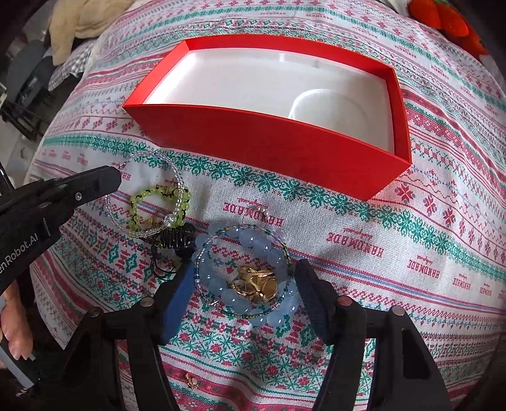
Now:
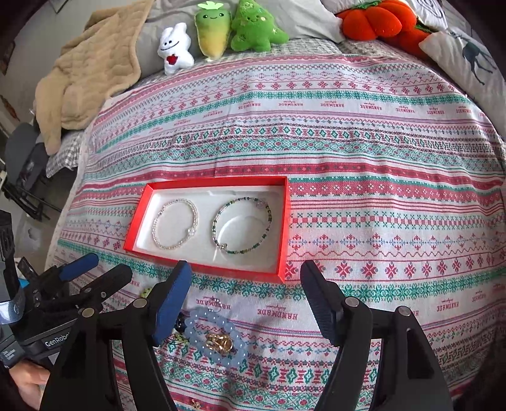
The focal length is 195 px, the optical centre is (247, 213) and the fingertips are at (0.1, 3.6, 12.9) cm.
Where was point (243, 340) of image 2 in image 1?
[294, 284]
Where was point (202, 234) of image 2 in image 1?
[264, 96]
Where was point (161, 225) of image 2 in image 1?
[193, 86]
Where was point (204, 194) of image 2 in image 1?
[271, 59]
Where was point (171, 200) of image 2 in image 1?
[215, 62]
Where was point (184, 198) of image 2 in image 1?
[237, 60]
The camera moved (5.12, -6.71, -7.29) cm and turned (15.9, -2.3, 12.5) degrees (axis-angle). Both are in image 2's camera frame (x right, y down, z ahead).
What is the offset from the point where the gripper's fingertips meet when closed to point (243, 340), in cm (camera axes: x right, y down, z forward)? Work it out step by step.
Same point in image 1: (294, 284)
Lens distortion: large, but it has little effect on this depth
Corrected for the turn = (294, 284) rotated by (-15.9, 2.3, -12.5) degrees = (333, 339)
Parallax in x = 333 - 243 = 90 px
Pixels from centre = 333 - 247 = 86 px
Depth = (focal length × move right - pixels from centre × move ahead) / parallax = (195 × 5.12 - 86 × (-7.29)) / 90 = (998.4 - (-626.94)) / 90 = 1625.34 / 90 = 18.1 cm
Right of the camera ≈ -0.4 cm
Down from the camera ≈ 14.1 cm
From the fingertips = (right, down, depth) - fingertips = (-0.4, 14.1, 18.1) - (0.1, 3.6, 12.9) = (-0.5, 10.5, 5.2) cm
Would closing now pinch that exact spot? no
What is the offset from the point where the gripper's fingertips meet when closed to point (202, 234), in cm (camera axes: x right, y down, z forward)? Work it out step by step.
Same point in image 1: (264, 96)
Lens distortion: too large to triangulate
Estimated depth ≈ 20.1 cm
Right of the camera ≈ -4.8 cm
Down from the camera ≈ 2.3 cm
From the fingertips = (right, down, depth) - fingertips = (-4.8, 2.3, 20.1) - (0.1, 3.6, 12.9) = (-4.9, -1.3, 7.2) cm
Would closing now pinch that exact spot? no
